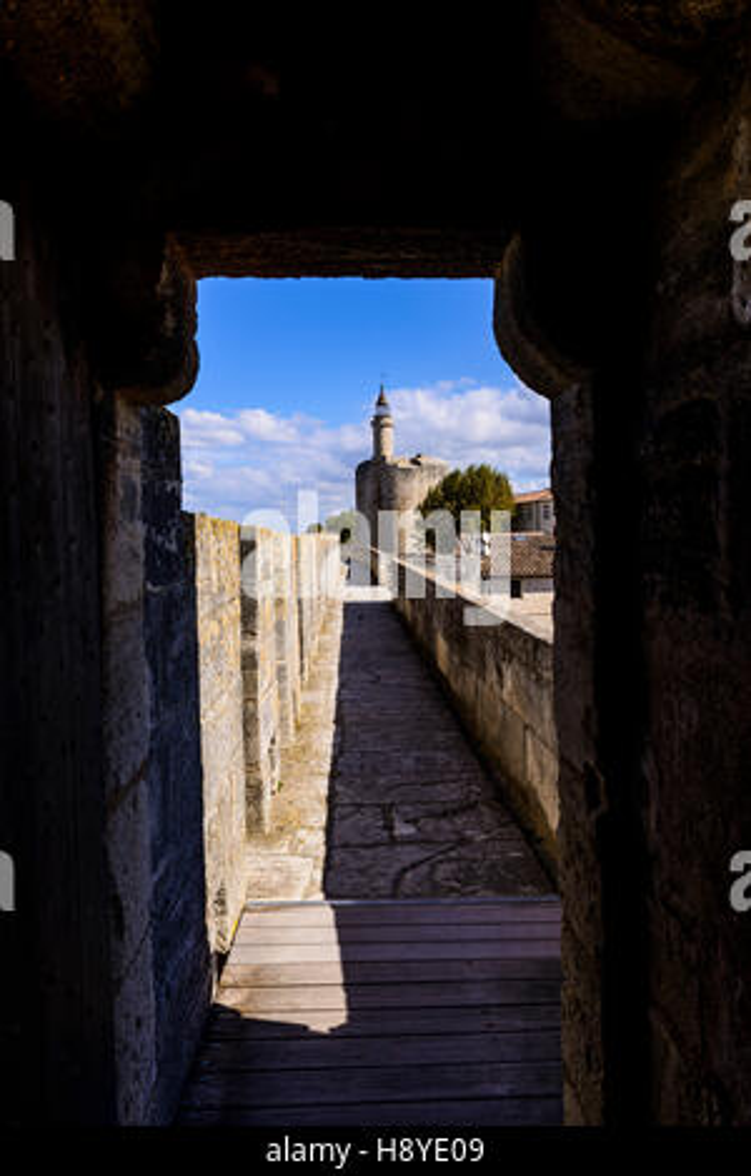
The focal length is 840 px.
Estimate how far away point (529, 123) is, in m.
1.553
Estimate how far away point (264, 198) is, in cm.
159.2
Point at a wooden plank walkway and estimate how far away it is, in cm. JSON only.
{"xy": [386, 1019], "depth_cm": 255.3}
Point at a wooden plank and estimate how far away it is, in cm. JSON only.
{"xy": [391, 1114], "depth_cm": 221.6}
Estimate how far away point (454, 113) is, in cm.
156.2
